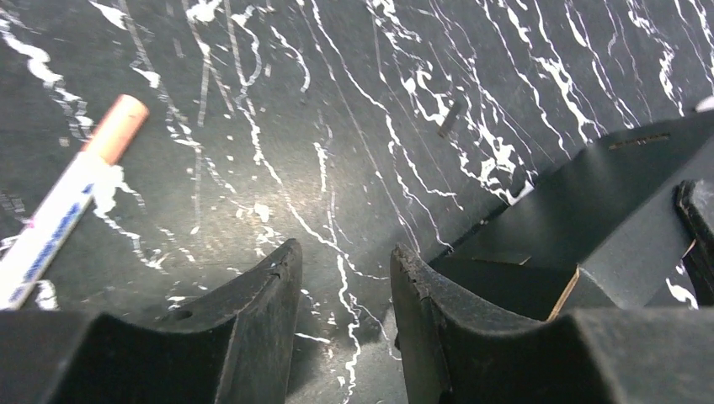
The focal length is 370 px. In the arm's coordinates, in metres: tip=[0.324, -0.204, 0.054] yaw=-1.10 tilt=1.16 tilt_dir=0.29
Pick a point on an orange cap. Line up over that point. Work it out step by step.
Orange cap: at (114, 130)
Spot straight below the gripper: (314, 257)
Offset right in the image ≈ -0.093 m
Offset up in the image ≈ 0.049 m
Image right, in the arm's axes = (cos(yaw), sin(yaw)) = (cos(-1.10), sin(-1.10)) = (0.454, -0.891)
Image up, in the arm's axes = (-sin(yaw), cos(yaw)) = (0.891, 0.454)
Move = offset right × image right + offset up × image up = -0.093 × (0.454, -0.891) + 0.049 × (0.891, 0.454) = (0.001, 0.105) m
Target = tip + move = (0.324, -0.204) + (0.001, 0.105) = (0.325, -0.099) m
Length of the move = √(0.001² + 0.105²) = 0.105 m
Lined up before moving (within 0.02 m)? 0.105 ≥ 0.02, so no
